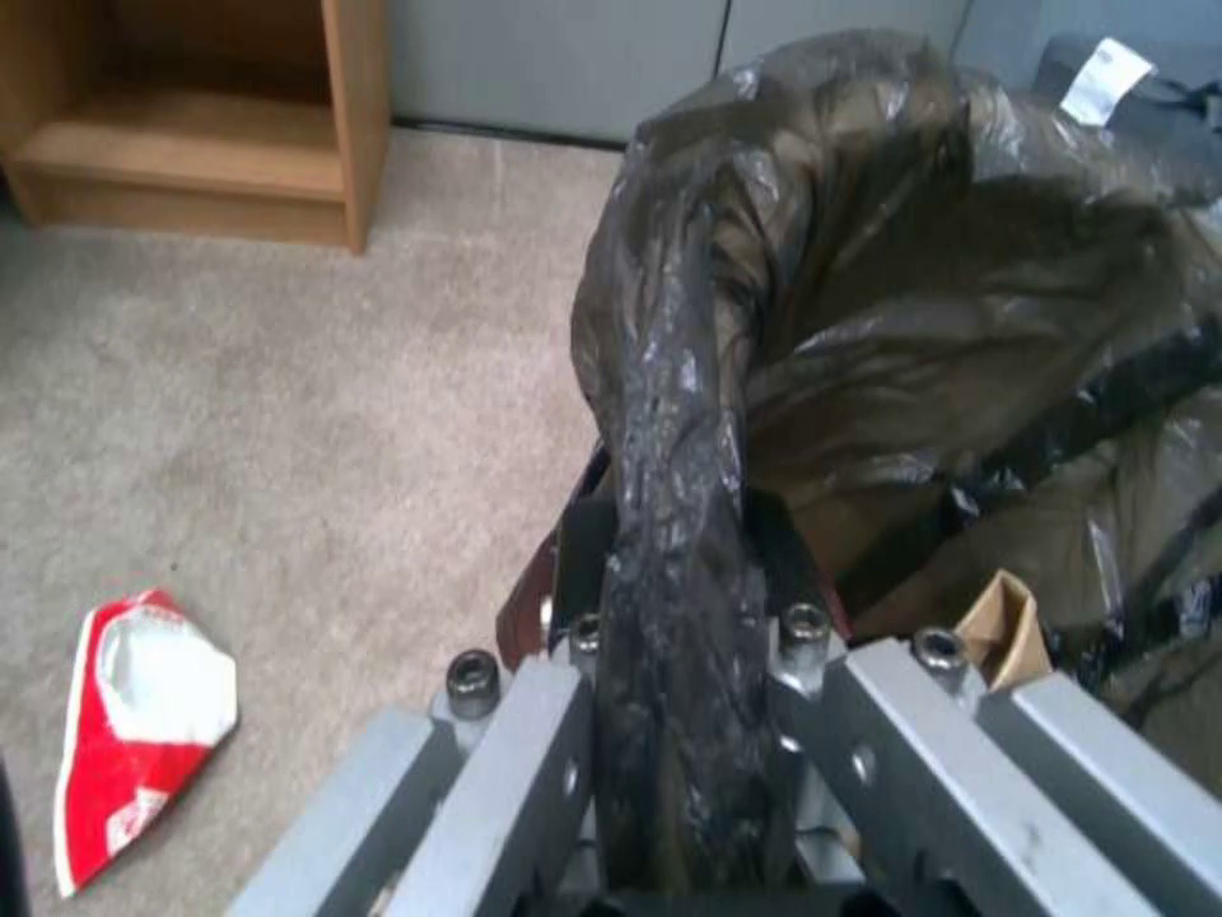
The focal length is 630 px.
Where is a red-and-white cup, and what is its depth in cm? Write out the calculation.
Position in the image: (139, 734)
Opposite edges: (65, 737), (209, 756)
Size in the image = sqrt((209 - 65)^2 + (756 - 737)^2) = 145 px
Physical size ≈ 11.0 cm
Depth = focal length * physical size / size in the image = 630 * 11.0 / 145 = 47.8 cm
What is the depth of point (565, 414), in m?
0.783
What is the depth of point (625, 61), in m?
1.138
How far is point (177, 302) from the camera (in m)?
0.786
